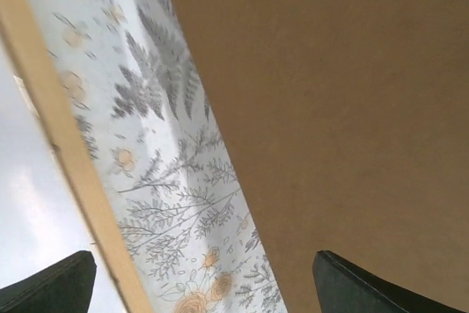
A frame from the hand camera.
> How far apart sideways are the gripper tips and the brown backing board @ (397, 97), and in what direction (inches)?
right: 3.6
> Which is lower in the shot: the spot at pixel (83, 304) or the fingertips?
the spot at pixel (83, 304)
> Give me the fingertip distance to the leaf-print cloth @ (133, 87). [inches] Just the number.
6.0
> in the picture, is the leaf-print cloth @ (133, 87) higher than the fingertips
yes
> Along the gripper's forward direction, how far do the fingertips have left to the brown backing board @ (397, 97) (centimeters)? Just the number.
7.7
